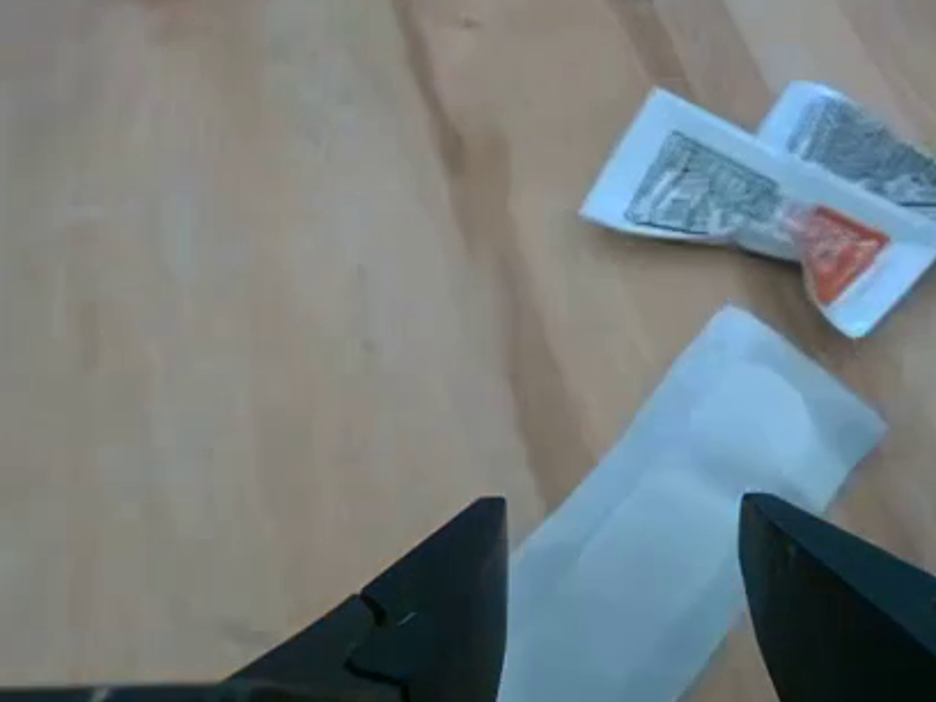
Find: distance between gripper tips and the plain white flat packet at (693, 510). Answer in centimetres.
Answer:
2.1
